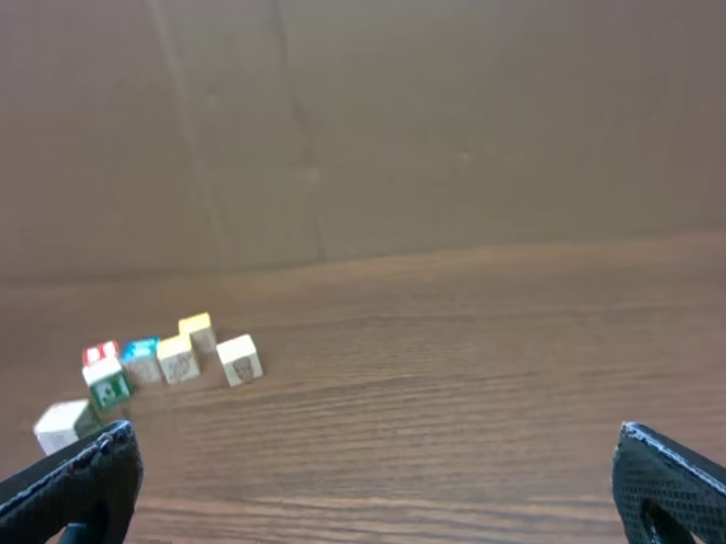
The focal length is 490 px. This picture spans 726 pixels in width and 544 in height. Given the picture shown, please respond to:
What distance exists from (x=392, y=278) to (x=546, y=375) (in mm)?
239

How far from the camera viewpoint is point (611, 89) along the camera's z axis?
0.519m

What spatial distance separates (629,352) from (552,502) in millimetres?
167

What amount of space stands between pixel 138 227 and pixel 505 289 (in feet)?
1.644

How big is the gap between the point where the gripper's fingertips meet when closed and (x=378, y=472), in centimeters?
25.4

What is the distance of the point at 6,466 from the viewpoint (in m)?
0.392

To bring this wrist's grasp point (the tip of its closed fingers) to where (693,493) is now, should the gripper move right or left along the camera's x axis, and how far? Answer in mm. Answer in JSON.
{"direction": "right", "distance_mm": 47}

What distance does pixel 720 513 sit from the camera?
0.065 metres

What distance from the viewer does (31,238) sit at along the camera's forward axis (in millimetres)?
729

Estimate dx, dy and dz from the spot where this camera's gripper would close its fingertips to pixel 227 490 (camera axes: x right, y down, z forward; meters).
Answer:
(-0.094, 0.114, 0.240)

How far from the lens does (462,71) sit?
534mm

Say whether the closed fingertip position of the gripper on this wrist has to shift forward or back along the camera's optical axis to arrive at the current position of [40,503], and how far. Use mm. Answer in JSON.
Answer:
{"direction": "back", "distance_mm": 26}

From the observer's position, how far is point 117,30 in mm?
572

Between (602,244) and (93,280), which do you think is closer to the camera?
(602,244)

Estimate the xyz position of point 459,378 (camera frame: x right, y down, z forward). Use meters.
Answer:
(0.079, 0.087, 0.400)

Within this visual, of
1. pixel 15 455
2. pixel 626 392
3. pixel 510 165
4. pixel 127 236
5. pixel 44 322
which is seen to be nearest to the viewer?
pixel 626 392

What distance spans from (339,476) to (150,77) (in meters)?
0.513

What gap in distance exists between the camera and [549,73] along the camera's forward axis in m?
0.521

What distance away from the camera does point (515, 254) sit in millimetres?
592

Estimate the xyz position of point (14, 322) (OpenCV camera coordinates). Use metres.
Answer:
(-0.453, 0.066, 0.643)

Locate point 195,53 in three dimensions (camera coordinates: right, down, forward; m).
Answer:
(-0.194, -0.254, 0.570)

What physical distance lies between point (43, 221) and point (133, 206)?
154 mm

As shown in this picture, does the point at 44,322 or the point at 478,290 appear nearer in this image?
the point at 478,290

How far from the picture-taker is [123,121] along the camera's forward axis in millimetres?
623

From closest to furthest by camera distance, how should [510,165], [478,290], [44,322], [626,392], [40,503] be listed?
[40,503], [626,392], [478,290], [510,165], [44,322]

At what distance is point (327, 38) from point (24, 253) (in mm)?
562

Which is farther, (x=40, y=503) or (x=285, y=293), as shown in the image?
(x=285, y=293)
